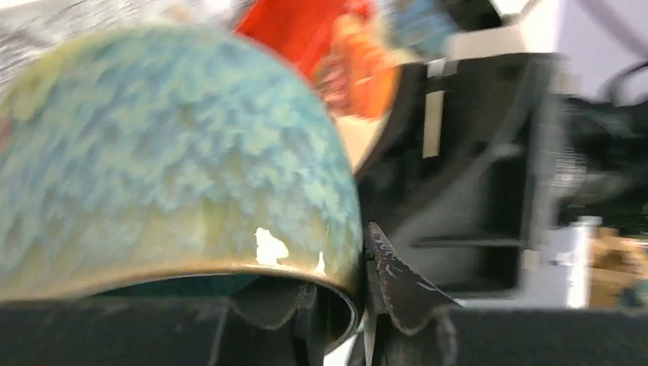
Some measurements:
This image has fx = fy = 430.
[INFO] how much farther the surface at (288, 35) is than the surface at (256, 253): 266 millimetres
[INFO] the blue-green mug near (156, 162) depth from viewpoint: 87 millimetres
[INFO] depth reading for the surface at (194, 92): 98 millimetres
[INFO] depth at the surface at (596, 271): 2851 millimetres
